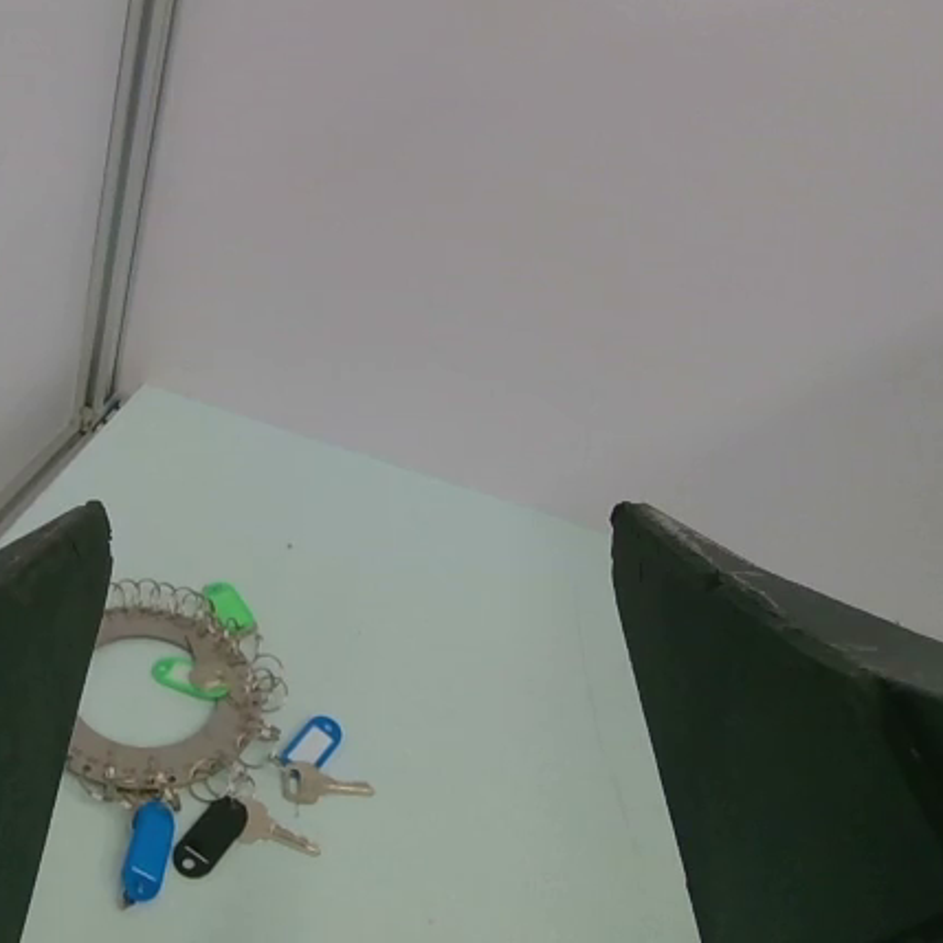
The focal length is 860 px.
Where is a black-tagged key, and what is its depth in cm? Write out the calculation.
Position in the image: (218, 827)
Edges: (181, 873), (239, 801)
Apparent size = √((239 - 181)² + (873 - 801)²) = 92 px
Actual size ≈ 4.5 cm
Distance from the camera = focal length × actual size / apparent size = 860 × 4.5 / 92 = 42.1 cm
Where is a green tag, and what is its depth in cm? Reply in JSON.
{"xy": [229, 607], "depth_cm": 57.8}
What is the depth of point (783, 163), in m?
0.64
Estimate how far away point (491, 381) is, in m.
0.76
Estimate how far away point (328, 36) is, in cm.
65.2
